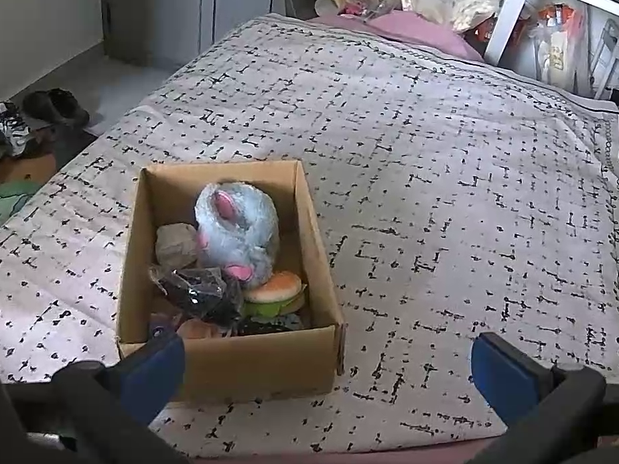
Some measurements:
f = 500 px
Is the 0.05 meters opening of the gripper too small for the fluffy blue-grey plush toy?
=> Yes
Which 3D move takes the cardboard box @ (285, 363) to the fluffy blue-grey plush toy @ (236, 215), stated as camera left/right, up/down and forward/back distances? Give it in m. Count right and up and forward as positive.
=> [-0.052, +0.103, +0.103]
